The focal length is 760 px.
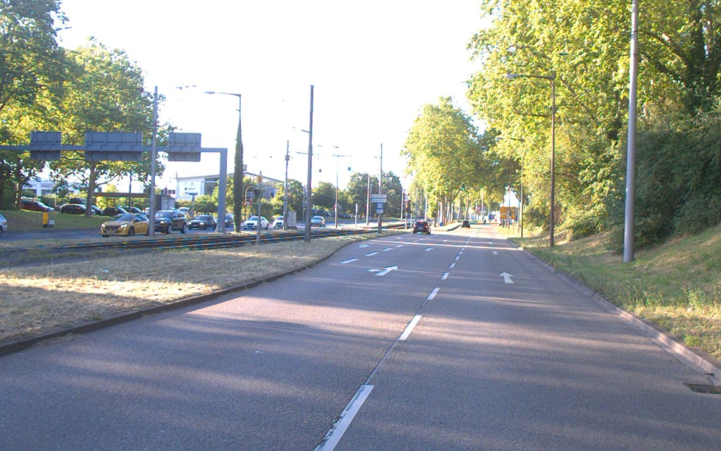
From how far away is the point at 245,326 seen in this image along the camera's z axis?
10.7m

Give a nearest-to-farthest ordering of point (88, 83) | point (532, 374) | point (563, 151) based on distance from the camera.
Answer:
point (532, 374)
point (563, 151)
point (88, 83)

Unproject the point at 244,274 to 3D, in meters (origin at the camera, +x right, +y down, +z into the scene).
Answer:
(-2.74, 1.09, 18.00)

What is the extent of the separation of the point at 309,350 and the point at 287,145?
64.3 m

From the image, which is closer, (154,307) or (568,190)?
(154,307)

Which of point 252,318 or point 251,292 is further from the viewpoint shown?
point 251,292

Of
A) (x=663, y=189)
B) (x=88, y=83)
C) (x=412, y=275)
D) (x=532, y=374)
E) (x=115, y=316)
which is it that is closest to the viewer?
(x=532, y=374)

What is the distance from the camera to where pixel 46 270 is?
17.1 metres

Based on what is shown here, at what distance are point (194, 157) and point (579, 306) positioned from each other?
42962 millimetres

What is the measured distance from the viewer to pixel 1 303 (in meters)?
11.1

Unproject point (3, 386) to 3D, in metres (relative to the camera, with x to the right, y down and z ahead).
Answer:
(-3.05, 1.31, 6.57)

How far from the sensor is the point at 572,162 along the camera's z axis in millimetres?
48451

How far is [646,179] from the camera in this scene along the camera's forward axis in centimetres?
2938

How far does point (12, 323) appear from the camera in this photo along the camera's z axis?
8857mm

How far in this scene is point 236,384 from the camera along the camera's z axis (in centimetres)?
707

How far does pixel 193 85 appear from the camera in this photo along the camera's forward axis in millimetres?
27077

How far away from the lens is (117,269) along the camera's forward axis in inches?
716

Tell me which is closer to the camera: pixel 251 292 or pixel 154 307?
pixel 154 307

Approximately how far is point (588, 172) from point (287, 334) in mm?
40538

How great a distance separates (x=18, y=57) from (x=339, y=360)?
56.8 m

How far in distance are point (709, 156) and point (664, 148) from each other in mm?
1616

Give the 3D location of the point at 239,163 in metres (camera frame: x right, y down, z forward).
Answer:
(-9.06, -4.45, 57.04)

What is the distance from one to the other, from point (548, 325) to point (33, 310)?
765 centimetres
